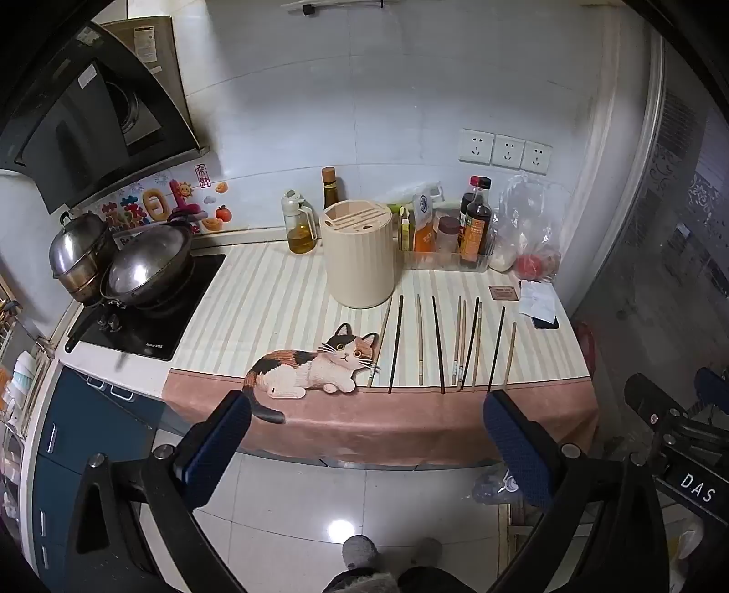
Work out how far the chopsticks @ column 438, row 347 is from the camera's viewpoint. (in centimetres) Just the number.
56.0
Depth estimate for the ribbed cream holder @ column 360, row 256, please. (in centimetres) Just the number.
53.0
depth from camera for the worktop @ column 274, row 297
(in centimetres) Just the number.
67.8
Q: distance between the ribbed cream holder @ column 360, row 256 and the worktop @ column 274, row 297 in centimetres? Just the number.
27.7
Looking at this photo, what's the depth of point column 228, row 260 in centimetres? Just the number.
79.5
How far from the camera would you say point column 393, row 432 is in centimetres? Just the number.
46.5
